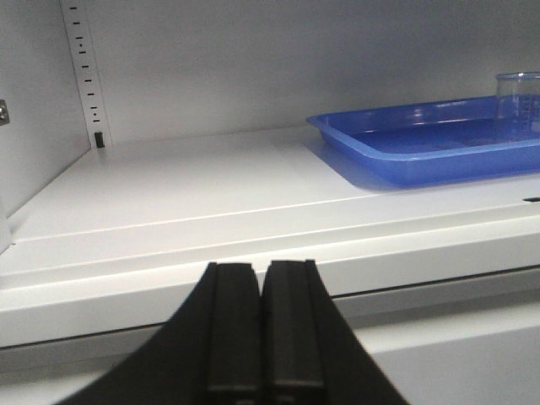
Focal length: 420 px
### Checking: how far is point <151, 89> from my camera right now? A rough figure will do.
Roughly 0.63 meters from the viewpoint.

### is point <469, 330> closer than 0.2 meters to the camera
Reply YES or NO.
NO.

